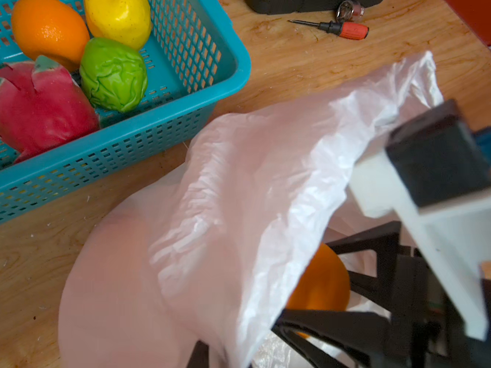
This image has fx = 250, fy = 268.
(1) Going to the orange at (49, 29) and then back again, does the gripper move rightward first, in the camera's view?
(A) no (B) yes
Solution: A
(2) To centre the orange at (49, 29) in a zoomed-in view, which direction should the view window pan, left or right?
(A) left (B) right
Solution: A
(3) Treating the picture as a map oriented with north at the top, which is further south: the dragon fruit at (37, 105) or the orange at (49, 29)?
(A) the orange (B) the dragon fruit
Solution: B
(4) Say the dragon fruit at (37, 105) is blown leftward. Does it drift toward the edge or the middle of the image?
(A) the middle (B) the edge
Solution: B
